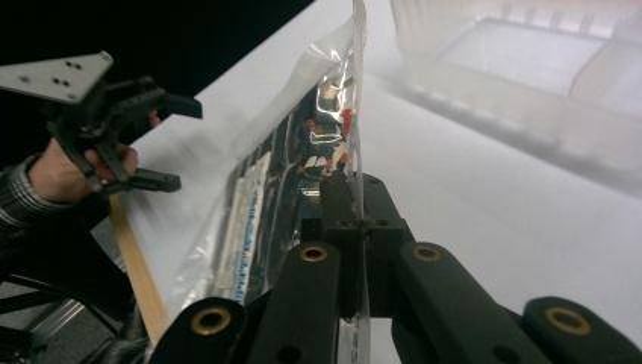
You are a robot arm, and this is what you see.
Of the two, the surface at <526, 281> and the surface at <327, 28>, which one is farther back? That would be the surface at <327, 28>.
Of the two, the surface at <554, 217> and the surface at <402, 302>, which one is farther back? That would be the surface at <554, 217>.
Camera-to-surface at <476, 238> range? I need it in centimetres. Roughly 23.3 cm.
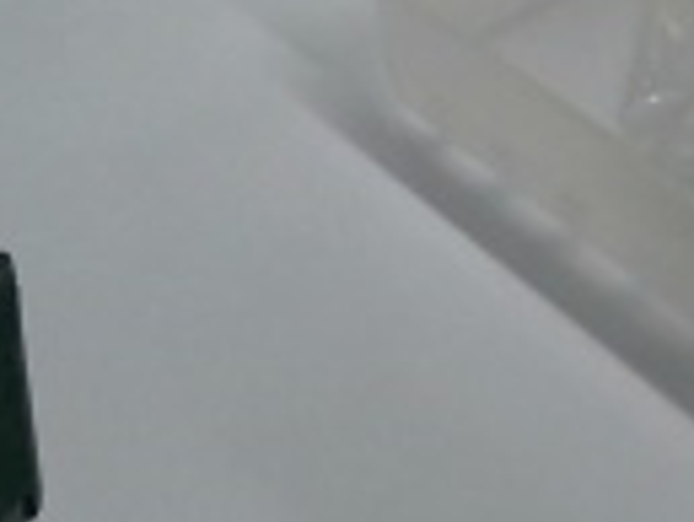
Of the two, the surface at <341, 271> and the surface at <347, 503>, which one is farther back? That would be the surface at <341, 271>.
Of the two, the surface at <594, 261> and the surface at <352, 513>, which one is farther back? That would be the surface at <594, 261>.
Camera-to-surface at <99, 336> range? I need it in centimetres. Roughly 30.2 cm.
